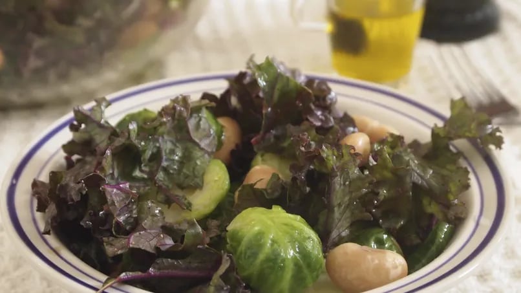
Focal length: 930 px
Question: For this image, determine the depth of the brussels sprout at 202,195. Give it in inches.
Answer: 14.9

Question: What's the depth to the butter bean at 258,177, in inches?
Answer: 15.0

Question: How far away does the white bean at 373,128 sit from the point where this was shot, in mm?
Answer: 420

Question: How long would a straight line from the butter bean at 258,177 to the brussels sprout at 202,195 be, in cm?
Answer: 2.4

